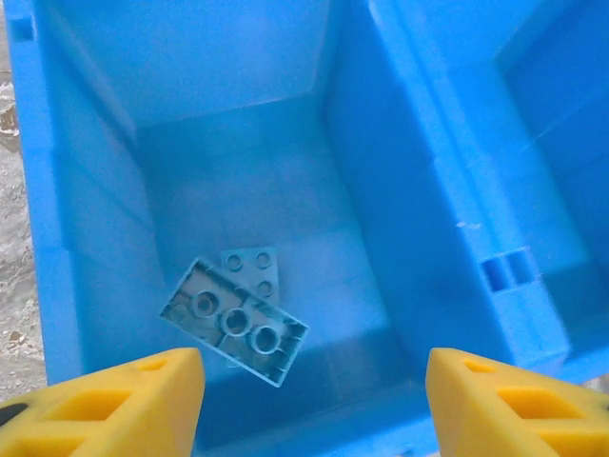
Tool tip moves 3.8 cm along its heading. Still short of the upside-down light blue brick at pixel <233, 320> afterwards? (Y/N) Y
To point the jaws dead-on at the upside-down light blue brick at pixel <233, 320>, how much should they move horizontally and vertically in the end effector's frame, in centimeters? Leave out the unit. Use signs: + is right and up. [-4.1, -5.2]
